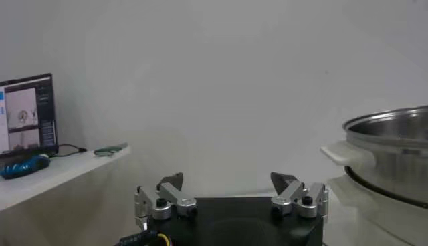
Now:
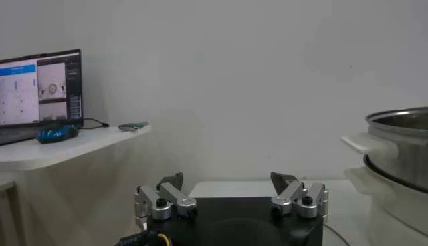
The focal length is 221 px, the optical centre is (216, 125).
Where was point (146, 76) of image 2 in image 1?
[123, 96]
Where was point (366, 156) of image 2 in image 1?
[347, 166]
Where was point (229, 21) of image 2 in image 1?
[204, 37]
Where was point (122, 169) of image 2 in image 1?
[103, 194]
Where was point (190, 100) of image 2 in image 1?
[170, 118]
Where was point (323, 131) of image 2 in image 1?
[305, 139]
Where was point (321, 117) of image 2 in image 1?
[302, 125]
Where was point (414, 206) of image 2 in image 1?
[397, 215]
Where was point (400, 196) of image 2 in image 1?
[382, 205]
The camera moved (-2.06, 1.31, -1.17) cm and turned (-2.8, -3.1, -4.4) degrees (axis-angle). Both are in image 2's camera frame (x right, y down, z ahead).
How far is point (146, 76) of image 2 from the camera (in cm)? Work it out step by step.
Match in image 1: (123, 96)
Lens distortion: small
Without the rotation = (123, 96) rotated by (2.8, 3.1, 4.4) degrees = (139, 79)
Disparity in x = 139 - 146 = -7 px, too small to triangulate
Estimated depth ≈ 72.5 cm
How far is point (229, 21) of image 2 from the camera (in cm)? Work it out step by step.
Match in image 1: (204, 37)
Lens distortion: small
Without the rotation = (204, 37) rotated by (2.8, 3.1, 4.4) degrees = (223, 24)
Disparity in x = 223 - 229 = -6 px, too small to triangulate
Estimated depth ≈ 64.4 cm
